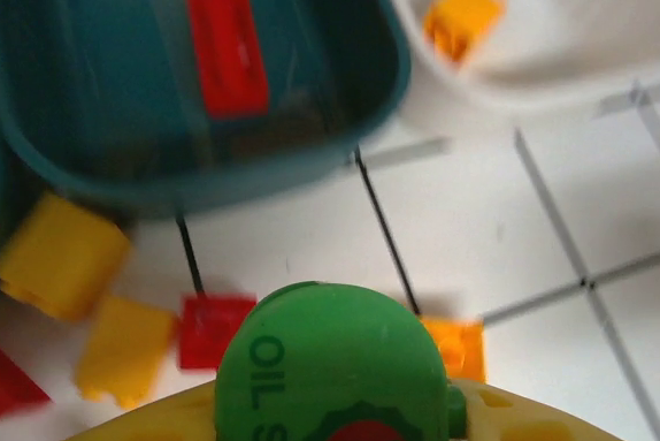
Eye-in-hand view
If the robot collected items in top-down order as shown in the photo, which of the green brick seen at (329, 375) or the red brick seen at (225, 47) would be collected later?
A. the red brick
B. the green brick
B.
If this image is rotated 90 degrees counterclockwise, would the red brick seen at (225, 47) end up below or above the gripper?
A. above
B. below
B.
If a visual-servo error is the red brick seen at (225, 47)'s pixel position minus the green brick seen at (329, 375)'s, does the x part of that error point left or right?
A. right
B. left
B.
